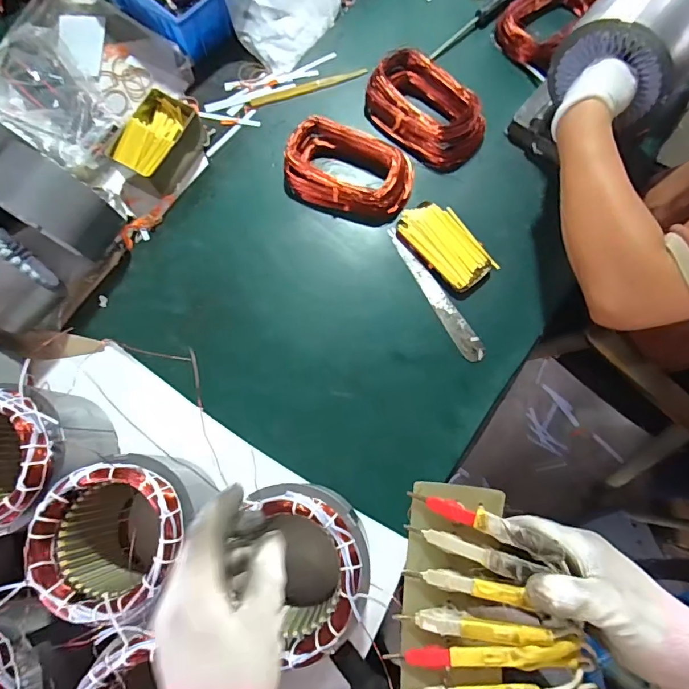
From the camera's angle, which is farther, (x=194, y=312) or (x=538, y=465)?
(x=538, y=465)

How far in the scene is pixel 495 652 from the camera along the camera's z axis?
0.294 metres

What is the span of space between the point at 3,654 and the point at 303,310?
476 millimetres

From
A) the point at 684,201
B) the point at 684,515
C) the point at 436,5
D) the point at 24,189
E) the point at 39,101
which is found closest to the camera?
the point at 24,189

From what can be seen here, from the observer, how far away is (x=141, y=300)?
0.638m

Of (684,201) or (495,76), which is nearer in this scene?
(684,201)

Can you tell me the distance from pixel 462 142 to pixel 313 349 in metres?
0.400

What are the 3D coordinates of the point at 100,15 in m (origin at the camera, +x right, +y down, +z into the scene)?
(-0.413, -0.557, 0.756)

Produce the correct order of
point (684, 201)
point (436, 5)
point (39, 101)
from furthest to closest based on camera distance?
point (436, 5) > point (39, 101) > point (684, 201)

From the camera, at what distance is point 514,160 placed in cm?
70.4

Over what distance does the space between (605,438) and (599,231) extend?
107.5 cm

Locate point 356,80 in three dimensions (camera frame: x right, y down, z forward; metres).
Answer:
(0.020, -0.426, 0.720)

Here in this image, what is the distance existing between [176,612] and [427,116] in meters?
0.711

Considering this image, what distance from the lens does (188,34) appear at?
2.298 feet

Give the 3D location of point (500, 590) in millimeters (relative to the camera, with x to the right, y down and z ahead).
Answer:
(108, 171, 310)

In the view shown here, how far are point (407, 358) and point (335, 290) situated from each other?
0.141 meters

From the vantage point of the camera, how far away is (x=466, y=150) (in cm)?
69.7

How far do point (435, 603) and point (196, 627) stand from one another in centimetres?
17.1

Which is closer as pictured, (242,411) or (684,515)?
(242,411)

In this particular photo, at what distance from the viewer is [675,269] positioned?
0.462 meters

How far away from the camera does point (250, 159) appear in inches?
27.86

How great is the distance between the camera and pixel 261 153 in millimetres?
710

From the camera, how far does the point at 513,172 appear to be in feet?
2.282
